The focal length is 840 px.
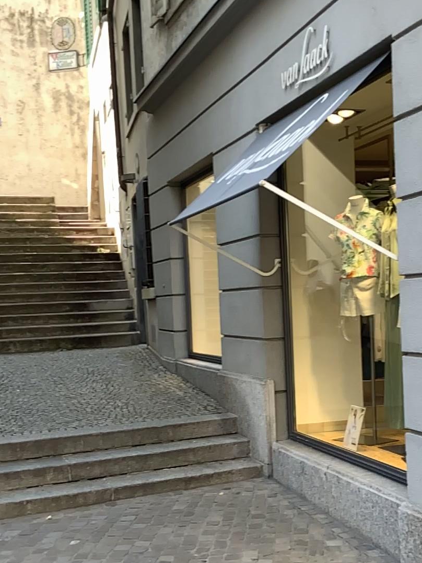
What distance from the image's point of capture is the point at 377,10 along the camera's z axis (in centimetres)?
448

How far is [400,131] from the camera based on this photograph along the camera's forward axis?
423cm

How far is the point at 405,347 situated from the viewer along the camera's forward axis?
4.25 meters

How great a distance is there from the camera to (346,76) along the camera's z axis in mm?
4954
